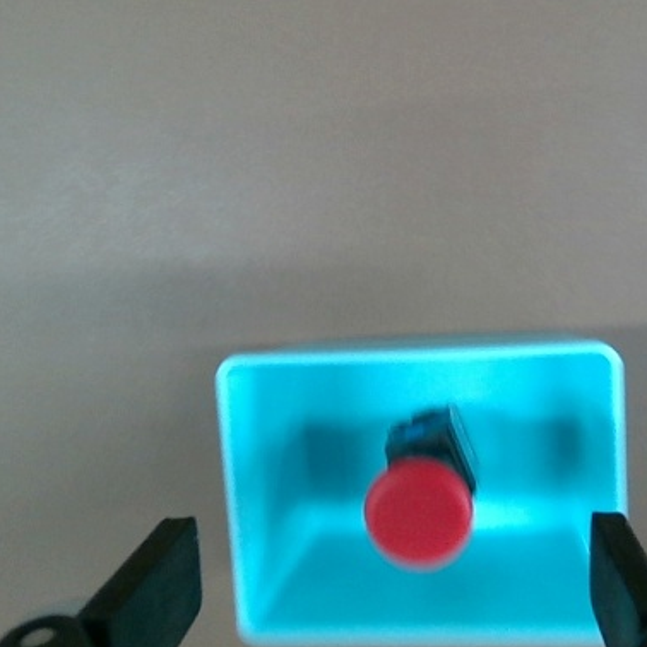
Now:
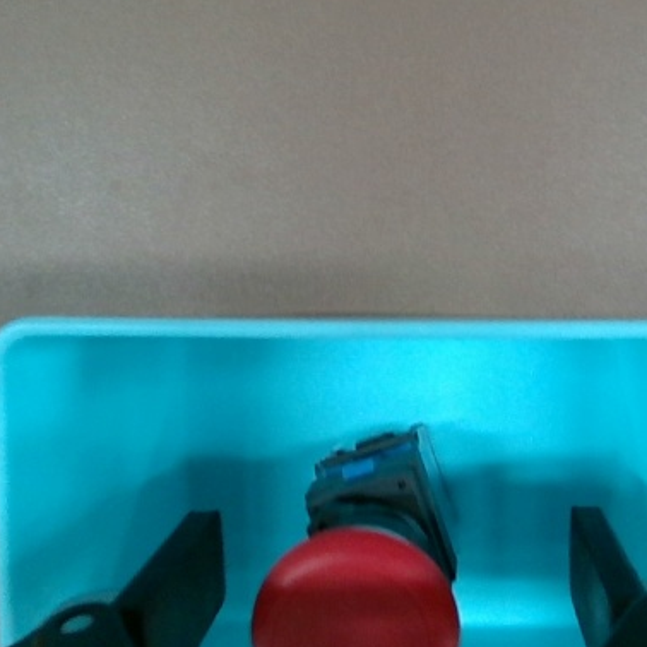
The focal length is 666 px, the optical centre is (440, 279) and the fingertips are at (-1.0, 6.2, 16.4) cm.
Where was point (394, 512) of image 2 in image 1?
[437, 454]
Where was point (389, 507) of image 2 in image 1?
[434, 452]
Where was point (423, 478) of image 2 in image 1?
[453, 436]
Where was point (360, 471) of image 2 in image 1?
[415, 434]
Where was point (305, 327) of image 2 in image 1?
[381, 355]
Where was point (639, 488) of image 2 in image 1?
[573, 436]
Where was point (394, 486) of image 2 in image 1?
[436, 441]
